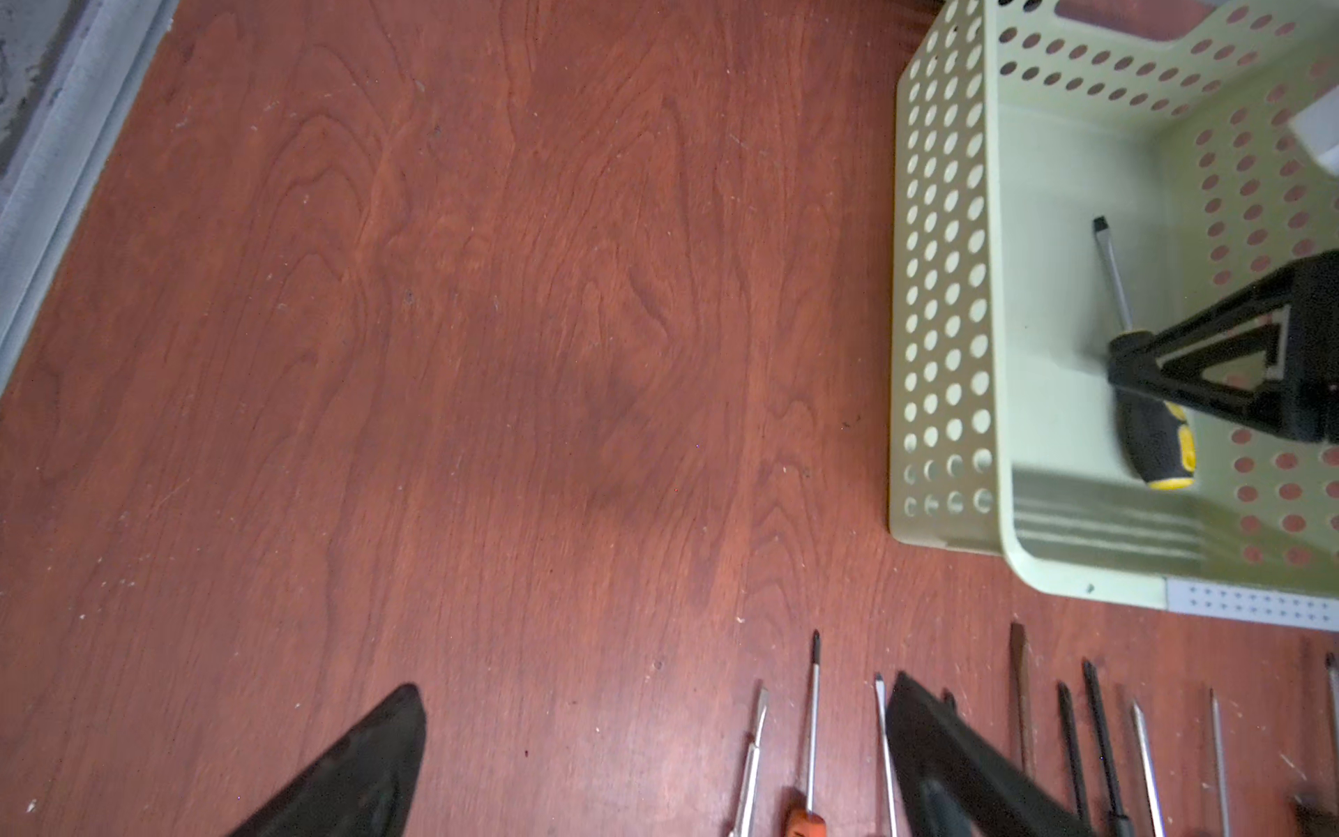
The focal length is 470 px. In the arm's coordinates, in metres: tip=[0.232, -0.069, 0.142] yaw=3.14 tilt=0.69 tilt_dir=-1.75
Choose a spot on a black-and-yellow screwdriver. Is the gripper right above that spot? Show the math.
Black-and-yellow screwdriver: pixel (1151, 423)
Spot straight below the gripper: (622, 596)
Error right in the image ≈ 0.287 m
Error up in the image ≈ 0.082 m
Image right, in the arm's axes = (cos(yaw), sin(yaw)) = (cos(3.14), sin(3.14)) = (-1.000, 0.002)
Image up, in the arm's axes = (-sin(yaw), cos(yaw)) = (-0.002, -1.000)
Move = error right × image right + error up × image up = 0.287 × (-1.000, 0.002) + 0.082 × (-0.002, -1.000) = (-0.287, -0.081) m
New position = tip + move = (0.232, -0.069) + (-0.287, -0.081) = (-0.055, -0.150) m
Distance to move = √((-0.287)² + (-0.081)²) = 0.298 m
Lined up (within 0.02 m)? 0.298 ≥ 0.02, so no
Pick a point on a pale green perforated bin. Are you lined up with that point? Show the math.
Pale green perforated bin: pixel (1062, 120)
Spot straight below the gripper: (622, 596)
Error right in the image ≈ 0.285 m
Error up in the image ≈ 0.276 m
Image right, in the arm's axes = (cos(yaw), sin(yaw)) = (cos(3.14), sin(3.14)) = (-1.000, 0.002)
Image up, in the arm's axes = (-sin(yaw), cos(yaw)) = (-0.002, -1.000)
Move = error right × image right + error up × image up = 0.285 × (-1.000, 0.002) + 0.276 × (-0.002, -1.000) = (-0.286, -0.275) m
New position = tip + move = (0.232, -0.069) + (-0.286, -0.275) = (-0.054, -0.344) m
Distance to move = √((-0.286)² + (-0.275)²) = 0.397 m
Lined up (within 0.02 m)? 0.397 ≥ 0.02, so no
